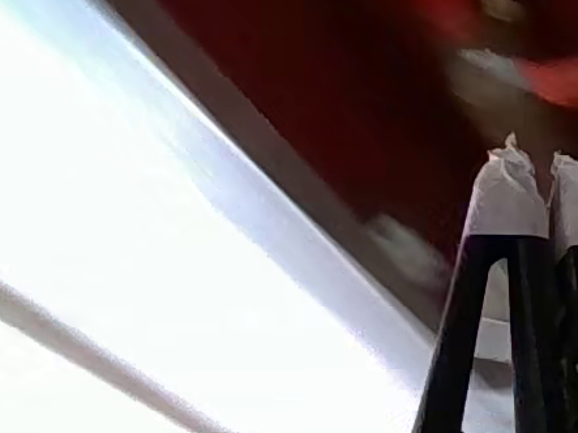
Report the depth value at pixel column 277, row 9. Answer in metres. 0.329
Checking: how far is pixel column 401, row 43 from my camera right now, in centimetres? 35.9
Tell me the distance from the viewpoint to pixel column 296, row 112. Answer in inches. 12.9
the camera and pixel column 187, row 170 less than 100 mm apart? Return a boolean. false
